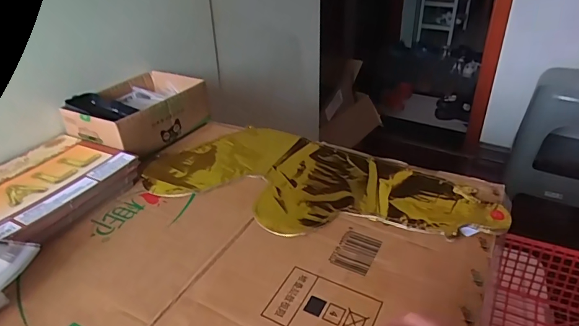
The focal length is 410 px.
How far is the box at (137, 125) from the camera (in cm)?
64.8
